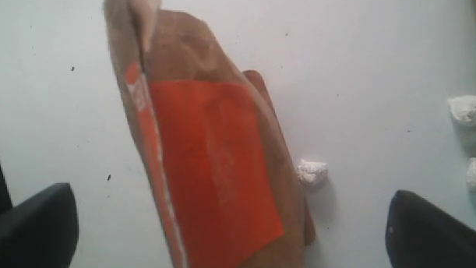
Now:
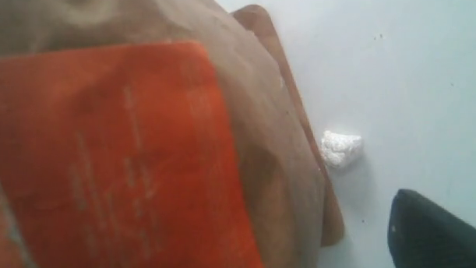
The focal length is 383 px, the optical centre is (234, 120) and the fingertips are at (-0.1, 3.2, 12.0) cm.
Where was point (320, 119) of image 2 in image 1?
[296, 151]
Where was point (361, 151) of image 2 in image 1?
[326, 175]
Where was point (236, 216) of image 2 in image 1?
[266, 188]
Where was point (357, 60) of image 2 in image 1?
[321, 110]
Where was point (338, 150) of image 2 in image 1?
[311, 172]
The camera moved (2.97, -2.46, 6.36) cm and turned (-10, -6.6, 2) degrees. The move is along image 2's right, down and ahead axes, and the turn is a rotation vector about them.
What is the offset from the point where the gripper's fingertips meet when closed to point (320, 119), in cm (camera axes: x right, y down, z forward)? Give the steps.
Match in image 1: (296, 151)
Lens distortion: small
Without the rotation = (296, 151) rotated by (10, 6.6, -2) degrees = (342, 81)
Disparity in y = 81 - 119 = -38 px
Pixels from centre = 81 - 120 = -39 px
Depth = (focal length · move down - pixels from centre · move ahead) / disparity = (383 · (-2.46) - (-39) · 6.36) / (-38) = (-942.18 - (-248.04)) / (-38) = -694.14 / (-38) = 18.3 cm
Right of the camera = (x - centre x) · depth / focal length = (320 - 234) · 18.3 / 383 = 4.1 cm
Down from the camera = (y - centre y) · depth / focal length = (119 - 120) · 18.3 / 383 = 0.0 cm
Offset = (right, down, depth) - fingertips = (4.1, 0.0, 18.3) - (-0.1, 3.2, 12.0) = (4.2, -3.2, 6.3) cm
If I closed now, would that point be between the fingertips? no
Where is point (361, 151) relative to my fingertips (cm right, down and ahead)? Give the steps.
Match in image 1: (326, 175)
Lens distortion: small
Without the rotation = (326, 175) rotated by (10, 6.6, -2) degrees = (374, 104)
Disparity in y = 104 - 151 = -47 px
Pixels from centre = 104 - 120 = -16 px
Depth = (focal length · move down - pixels from centre · move ahead) / disparity = (383 · (-2.46) - (-16) · 6.36) / (-47) = (-942.18 - (-101.76)) / (-47) = -840.42 / (-47) = 17.9 cm
Right of the camera = (x - centre x) · depth / focal length = (361 - 234) · 17.9 / 383 = 5.9 cm
Down from the camera = (y - centre y) · depth / focal length = (151 - 120) · 17.9 / 383 = 1.4 cm
Offset = (right, down, depth) - fingertips = (5.9, 1.4, 17.9) - (-0.1, 3.2, 12.0) = (6.0, -1.8, 5.9) cm
If I closed now, would that point be between the fingertips? no
